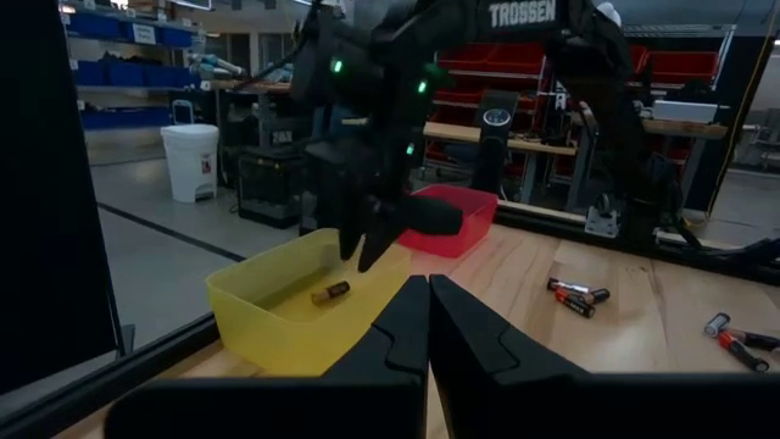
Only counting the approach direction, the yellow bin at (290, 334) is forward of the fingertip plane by 6.6 in.
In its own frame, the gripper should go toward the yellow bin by 3.6 in to the left and 5.3 in down.
